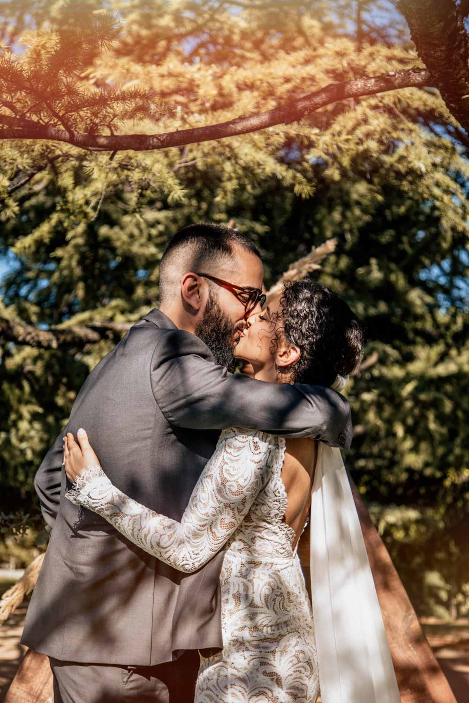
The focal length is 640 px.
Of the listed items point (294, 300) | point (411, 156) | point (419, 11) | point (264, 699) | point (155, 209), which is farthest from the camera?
point (155, 209)

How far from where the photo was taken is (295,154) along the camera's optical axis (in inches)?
202

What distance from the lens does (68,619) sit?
178 cm

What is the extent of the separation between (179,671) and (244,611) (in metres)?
0.31

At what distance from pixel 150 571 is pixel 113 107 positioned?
2.47 metres

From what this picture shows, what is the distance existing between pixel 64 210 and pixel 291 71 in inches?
72.3

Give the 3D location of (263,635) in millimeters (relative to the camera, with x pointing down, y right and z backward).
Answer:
(770, 78, -1723)

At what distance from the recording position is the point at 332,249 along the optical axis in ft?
15.5

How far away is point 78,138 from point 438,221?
4964 mm

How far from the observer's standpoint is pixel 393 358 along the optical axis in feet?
23.6

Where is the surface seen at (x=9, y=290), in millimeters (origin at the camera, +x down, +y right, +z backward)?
(-697, -2582, -7309)

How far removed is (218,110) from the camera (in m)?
4.12

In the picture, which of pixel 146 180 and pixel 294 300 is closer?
pixel 294 300

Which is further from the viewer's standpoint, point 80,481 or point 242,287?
point 242,287

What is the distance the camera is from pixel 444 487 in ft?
25.8

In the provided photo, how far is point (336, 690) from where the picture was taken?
5.95ft

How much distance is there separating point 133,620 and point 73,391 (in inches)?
203

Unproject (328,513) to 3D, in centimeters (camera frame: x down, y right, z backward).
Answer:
(49, 29, -193)

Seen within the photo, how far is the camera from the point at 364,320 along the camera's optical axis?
23.2 feet

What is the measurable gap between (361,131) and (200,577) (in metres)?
3.70

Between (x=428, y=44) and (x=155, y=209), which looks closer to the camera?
(x=428, y=44)

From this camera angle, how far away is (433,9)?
2607 millimetres

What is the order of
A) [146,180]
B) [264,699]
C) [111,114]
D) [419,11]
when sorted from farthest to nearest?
1. [146,180]
2. [111,114]
3. [419,11]
4. [264,699]
